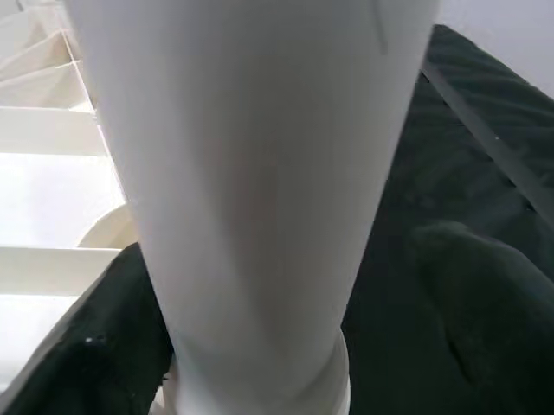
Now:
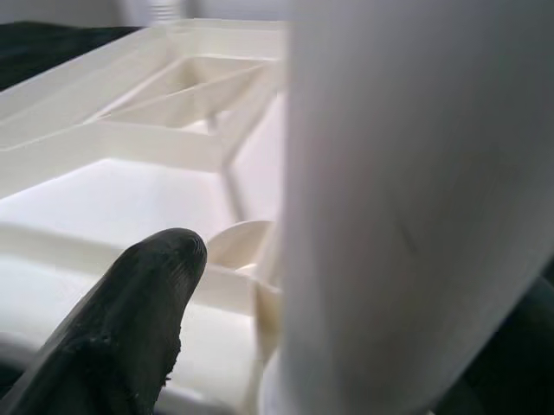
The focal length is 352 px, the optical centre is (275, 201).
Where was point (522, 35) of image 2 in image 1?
out of view
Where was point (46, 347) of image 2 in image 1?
on the gripper
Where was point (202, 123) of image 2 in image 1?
[83, 103]
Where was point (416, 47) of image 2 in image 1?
out of view
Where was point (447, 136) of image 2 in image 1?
out of view
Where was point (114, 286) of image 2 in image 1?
on the gripper
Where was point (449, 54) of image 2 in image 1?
out of view
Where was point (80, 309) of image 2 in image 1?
on the gripper
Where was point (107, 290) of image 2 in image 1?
on the gripper
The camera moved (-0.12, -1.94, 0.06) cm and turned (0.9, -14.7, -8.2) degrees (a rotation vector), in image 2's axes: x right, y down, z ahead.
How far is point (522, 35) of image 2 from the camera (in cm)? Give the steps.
Same point in image 1: out of view, so can't triangulate
Depth: about 4.3 cm
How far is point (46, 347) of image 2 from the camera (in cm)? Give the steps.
Same point in image 1: it moves with the camera, so can't triangulate
Depth: about 5.9 cm
